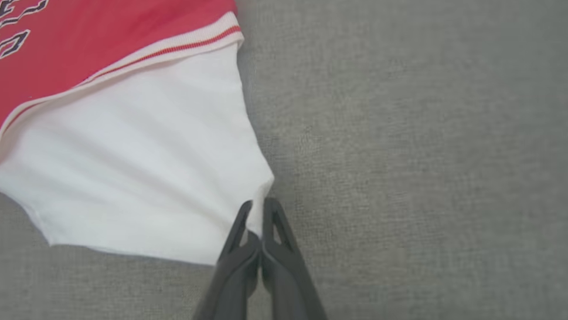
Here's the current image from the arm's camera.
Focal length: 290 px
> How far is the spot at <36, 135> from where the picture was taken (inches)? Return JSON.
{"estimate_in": 5.9}
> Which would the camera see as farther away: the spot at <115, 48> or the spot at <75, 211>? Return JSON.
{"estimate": "spot at <115, 48>"}
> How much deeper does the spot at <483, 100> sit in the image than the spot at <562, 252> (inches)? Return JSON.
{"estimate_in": 1.0}
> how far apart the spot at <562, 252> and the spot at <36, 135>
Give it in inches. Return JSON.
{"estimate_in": 9.9}
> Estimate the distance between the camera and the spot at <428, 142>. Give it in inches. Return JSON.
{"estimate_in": 5.4}
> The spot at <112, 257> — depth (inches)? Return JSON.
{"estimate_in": 5.6}
